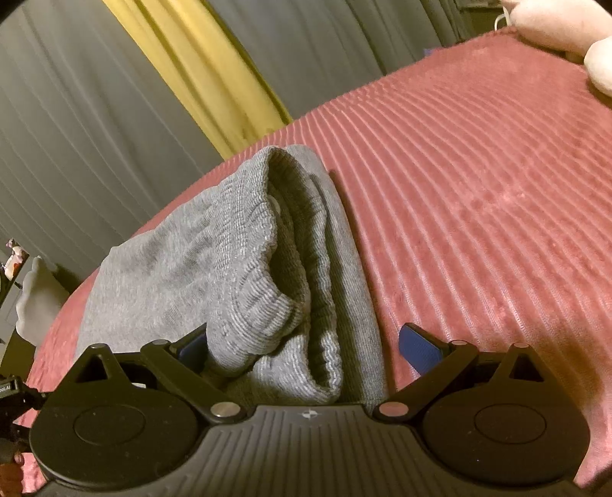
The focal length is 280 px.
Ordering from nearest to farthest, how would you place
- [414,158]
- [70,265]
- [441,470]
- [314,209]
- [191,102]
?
[441,470], [314,209], [414,158], [191,102], [70,265]

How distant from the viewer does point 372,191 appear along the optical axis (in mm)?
230

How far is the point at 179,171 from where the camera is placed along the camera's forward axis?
1061 millimetres

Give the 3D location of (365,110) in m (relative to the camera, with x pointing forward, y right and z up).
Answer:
(0.336, 0.076, 0.203)

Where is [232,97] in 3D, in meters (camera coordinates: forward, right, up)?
(0.949, -0.301, 0.646)

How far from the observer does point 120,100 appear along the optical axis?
0.807m

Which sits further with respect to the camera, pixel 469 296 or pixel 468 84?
pixel 468 84

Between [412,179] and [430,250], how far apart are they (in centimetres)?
7.8

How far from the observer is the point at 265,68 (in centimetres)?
88.8

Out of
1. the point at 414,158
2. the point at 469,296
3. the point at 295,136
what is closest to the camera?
the point at 469,296

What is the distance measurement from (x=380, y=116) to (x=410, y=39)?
101.8 cm

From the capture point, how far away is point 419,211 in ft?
0.636

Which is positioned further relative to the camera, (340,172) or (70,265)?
(70,265)

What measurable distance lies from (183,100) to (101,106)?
37.5cm

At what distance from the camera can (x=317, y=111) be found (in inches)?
17.39

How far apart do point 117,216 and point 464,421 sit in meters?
1.417

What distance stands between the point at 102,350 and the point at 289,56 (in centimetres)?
114.9

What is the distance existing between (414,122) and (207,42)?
0.991 metres

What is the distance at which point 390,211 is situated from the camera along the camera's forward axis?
0.678ft

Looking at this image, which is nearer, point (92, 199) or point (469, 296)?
point (469, 296)

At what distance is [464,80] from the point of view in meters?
0.266

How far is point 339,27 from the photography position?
2.705 feet

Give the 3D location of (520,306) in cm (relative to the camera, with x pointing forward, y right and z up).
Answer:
(11.9, 11.3, -2.4)
